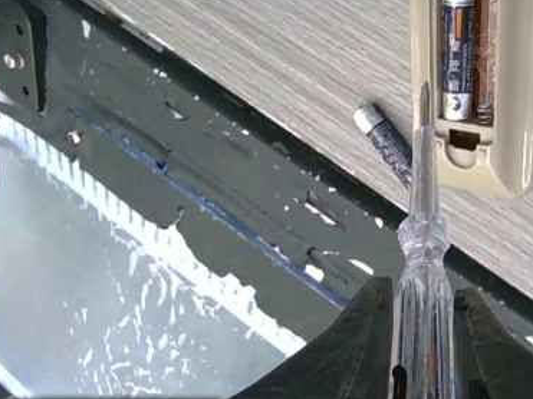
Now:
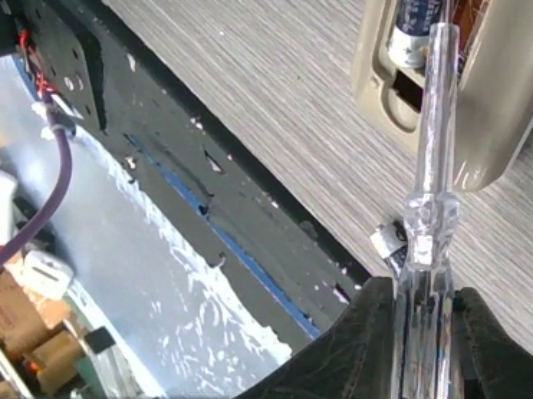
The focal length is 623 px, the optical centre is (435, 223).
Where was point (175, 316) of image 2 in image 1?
[107, 316]
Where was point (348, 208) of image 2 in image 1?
[326, 108]
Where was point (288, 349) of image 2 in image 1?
[251, 295]
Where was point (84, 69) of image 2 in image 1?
[28, 44]
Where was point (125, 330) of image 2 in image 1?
[27, 371]
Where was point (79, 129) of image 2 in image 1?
[5, 123]
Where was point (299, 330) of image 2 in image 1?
[267, 262]
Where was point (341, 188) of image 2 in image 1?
[319, 90]
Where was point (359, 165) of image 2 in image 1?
[339, 60]
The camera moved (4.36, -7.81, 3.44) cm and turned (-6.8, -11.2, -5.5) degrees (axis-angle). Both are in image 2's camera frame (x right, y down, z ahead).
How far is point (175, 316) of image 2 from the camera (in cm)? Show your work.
Match in image 1: (107, 316)
Lens distortion: small
Corrected for the turn = (107, 316) rotated by (6.8, 11.2, 5.5) degrees = (248, 213)
Disparity in y = 213 - 316 = -103 px
Pixels from centre = 213 - 223 = -10 px
Depth = (focal length · move down - pixels from centre · move ahead) / disparity = (623 · (-7.81) - (-10) · 3.44) / (-103) = (-4865.63 - (-34.4)) / (-103) = -4831.23 / (-103) = 46.9 cm
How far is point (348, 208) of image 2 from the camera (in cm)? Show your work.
Match in image 1: (326, 108)
Lens distortion: small
Corrected for the turn = (326, 108) rotated by (6.8, 11.2, 5.5) degrees = (463, 27)
Disparity in y = 27 - 208 = -181 px
Pixels from centre = 27 - 223 = -196 px
Depth = (focal length · move down - pixels from centre · move ahead) / disparity = (623 · (-7.81) - (-196) · 3.44) / (-181) = (-4865.63 - (-674.24)) / (-181) = -4191.39 / (-181) = 23.2 cm
